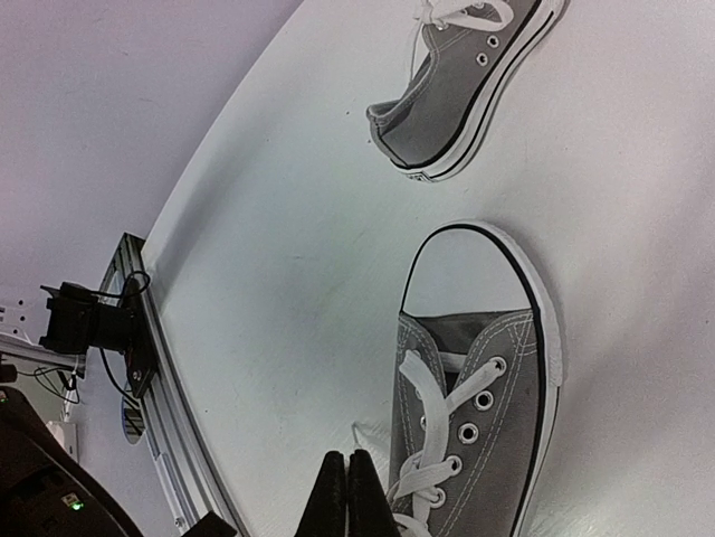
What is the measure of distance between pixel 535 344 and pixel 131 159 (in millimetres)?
604

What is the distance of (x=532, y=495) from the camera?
16.6 cm

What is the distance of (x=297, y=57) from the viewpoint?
0.449 meters

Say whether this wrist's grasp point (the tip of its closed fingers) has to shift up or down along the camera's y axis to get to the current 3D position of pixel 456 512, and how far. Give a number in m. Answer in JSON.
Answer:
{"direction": "down", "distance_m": 0.058}

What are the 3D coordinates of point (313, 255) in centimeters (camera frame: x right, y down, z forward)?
(-3.0, -1.1, 32.2)

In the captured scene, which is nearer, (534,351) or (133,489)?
(534,351)

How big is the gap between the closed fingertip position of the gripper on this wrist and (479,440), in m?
0.080

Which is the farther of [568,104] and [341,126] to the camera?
[341,126]

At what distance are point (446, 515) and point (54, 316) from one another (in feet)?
1.509

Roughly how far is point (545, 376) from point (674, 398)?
0.260 feet

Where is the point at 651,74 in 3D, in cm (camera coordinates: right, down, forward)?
(19.9, -12.8, 17.6)

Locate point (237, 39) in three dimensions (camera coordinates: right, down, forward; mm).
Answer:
(-176, -360, 515)

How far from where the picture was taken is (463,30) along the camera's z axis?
0.216 metres

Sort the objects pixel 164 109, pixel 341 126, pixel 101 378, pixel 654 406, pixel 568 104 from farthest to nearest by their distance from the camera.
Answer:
pixel 101 378
pixel 164 109
pixel 341 126
pixel 568 104
pixel 654 406

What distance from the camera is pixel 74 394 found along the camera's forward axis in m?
0.653

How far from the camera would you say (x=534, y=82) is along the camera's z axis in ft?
0.762

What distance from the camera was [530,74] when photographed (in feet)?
0.774

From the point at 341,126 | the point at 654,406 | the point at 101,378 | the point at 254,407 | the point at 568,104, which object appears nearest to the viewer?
the point at 654,406

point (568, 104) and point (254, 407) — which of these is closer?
point (568, 104)

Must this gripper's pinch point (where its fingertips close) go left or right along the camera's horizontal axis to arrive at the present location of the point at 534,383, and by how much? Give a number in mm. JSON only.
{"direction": "right", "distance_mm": 77}

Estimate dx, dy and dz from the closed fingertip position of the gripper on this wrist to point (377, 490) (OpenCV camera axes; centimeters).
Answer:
(0.4, -0.5, -2.2)

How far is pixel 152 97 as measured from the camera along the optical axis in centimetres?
49.4

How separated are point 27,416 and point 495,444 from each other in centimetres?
20.2

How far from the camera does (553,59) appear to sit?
0.741 ft

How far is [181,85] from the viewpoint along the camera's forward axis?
0.508 meters

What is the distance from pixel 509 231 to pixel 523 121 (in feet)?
0.267

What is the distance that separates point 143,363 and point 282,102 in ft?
1.216
